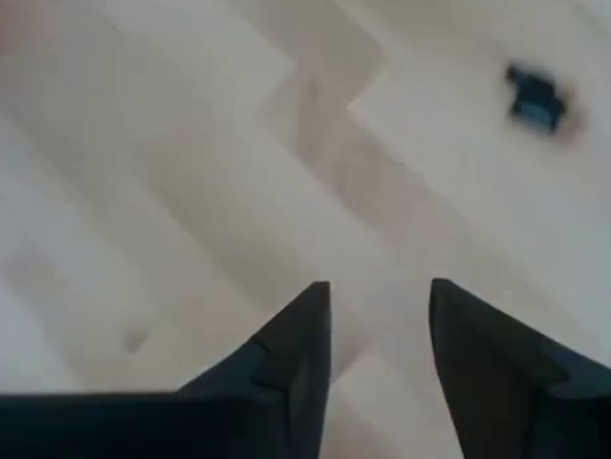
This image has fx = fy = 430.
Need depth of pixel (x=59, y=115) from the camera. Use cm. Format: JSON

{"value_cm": 36.1}

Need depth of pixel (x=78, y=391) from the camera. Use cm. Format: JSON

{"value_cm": 33.3}

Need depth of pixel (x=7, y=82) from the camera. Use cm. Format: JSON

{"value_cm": 37.9}

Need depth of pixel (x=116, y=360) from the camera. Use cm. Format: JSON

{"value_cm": 32.8}

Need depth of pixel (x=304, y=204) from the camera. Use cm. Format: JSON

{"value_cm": 29.7}

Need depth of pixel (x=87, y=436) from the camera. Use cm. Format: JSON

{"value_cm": 3.7}

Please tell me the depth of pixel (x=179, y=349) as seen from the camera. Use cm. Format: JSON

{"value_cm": 31.4}

